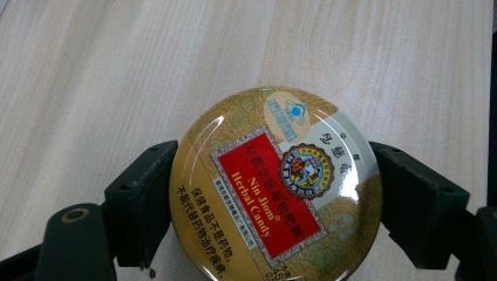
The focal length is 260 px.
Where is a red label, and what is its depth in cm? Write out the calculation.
Pixel: (285, 224)
Endpoints: (240, 145), (296, 244)
Apparent size = sqrt((296 - 240)**2 + (244 - 145)**2) = 114 px
Physical size ~ 3.5 cm
Depth = focal length * physical size / apparent size = 260 * 3.5 / 114 = 8.0 cm
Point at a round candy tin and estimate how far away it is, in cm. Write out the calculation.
Pixel: (274, 191)
Endpoints: (170, 183), (380, 183)
Apparent size = 380 - 170 = 210 px
Physical size ~ 6.2 cm
Depth = focal length * physical size / apparent size = 260 * 6.2 / 210 = 7.7 cm
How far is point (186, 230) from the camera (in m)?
0.071
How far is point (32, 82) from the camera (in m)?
0.112
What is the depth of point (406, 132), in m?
0.113
